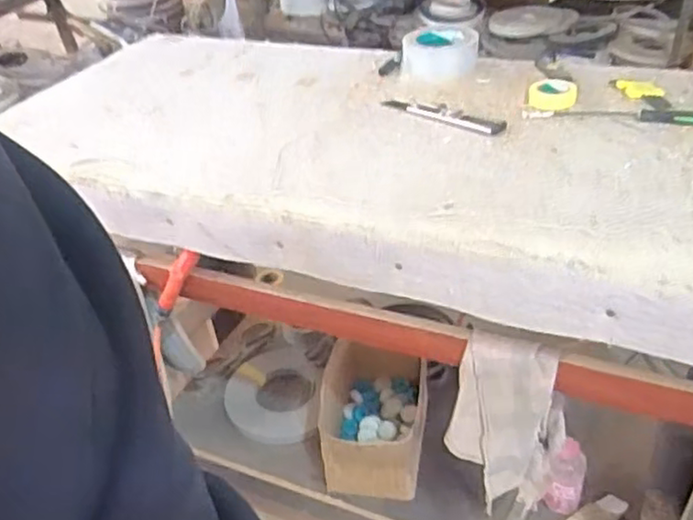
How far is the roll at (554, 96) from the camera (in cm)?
91.5
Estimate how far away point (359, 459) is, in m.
1.15
